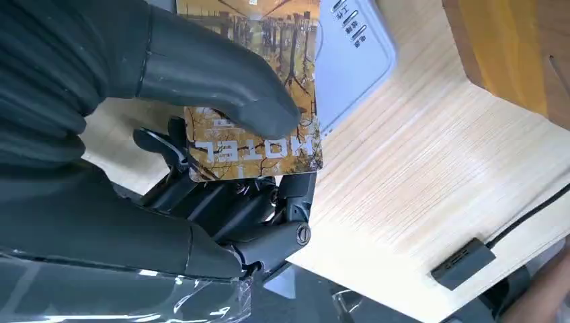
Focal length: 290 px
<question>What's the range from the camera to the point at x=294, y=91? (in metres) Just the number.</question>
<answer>0.134</answer>
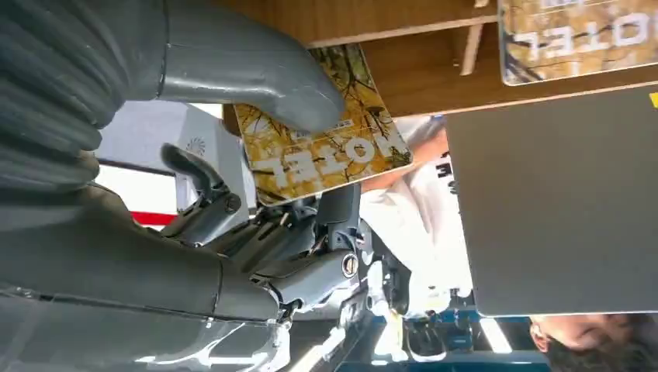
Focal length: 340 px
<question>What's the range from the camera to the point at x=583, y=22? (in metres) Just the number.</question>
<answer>0.097</answer>
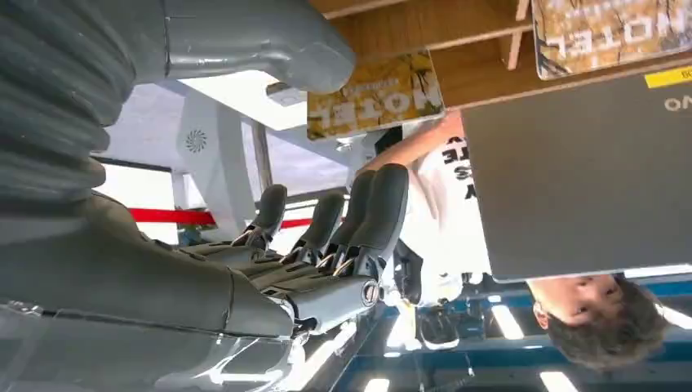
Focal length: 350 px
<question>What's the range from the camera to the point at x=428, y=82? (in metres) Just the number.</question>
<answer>0.131</answer>
